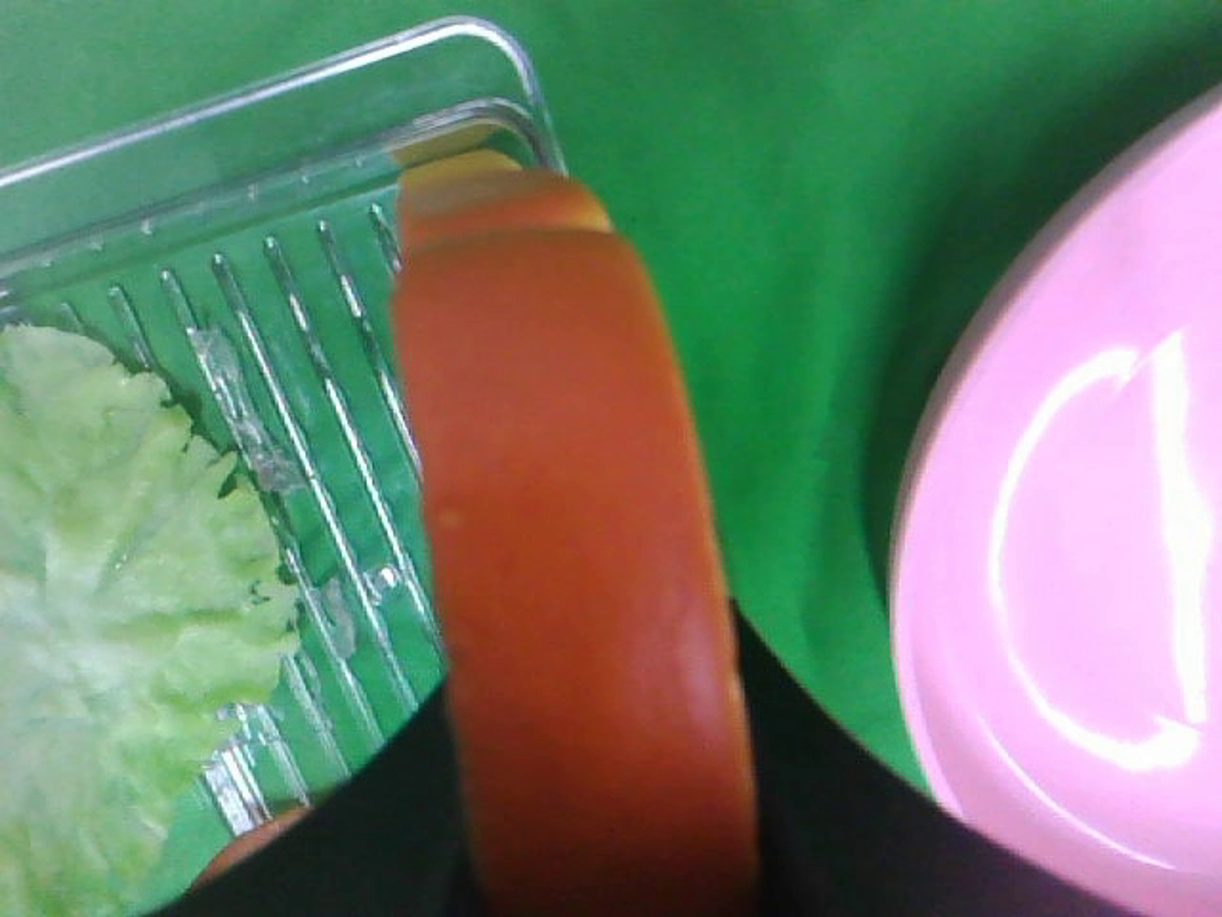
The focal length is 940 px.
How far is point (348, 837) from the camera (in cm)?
6.9
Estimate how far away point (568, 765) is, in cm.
6.2
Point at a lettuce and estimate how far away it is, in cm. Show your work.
Position in the image: (146, 606)
Edges: (147, 373), (147, 872)
Apparent span = 872 - 373 = 499 px
True span ≈ 10.2 cm
Distance = focal length * true span / apparent span = 940 * 10.2 / 499 = 19.2 cm
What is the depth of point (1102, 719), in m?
0.208
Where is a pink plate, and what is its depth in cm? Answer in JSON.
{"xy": [1058, 568], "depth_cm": 19.7}
